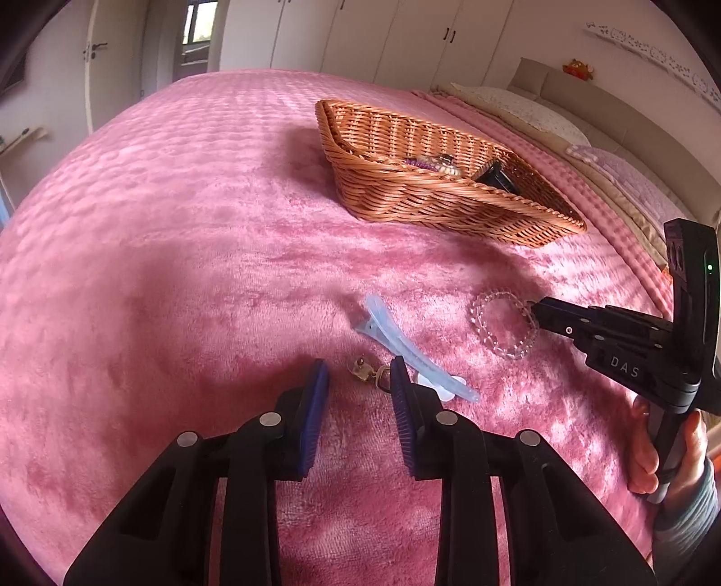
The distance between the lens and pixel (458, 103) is 107.0 centimetres.
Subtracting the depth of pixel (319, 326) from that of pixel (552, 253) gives 14.4 centimetres.
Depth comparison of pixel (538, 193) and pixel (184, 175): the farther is pixel (538, 193).
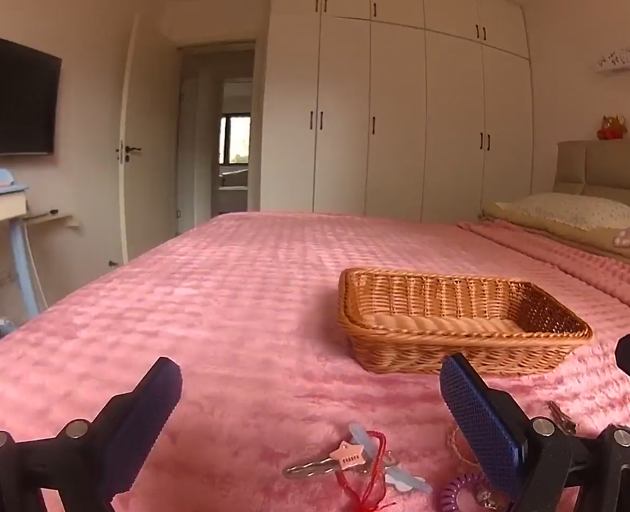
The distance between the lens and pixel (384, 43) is 193.2 centimetres.
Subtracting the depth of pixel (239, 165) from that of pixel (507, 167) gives -241.7 centimetres.
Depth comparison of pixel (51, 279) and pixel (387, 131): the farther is pixel (387, 131).
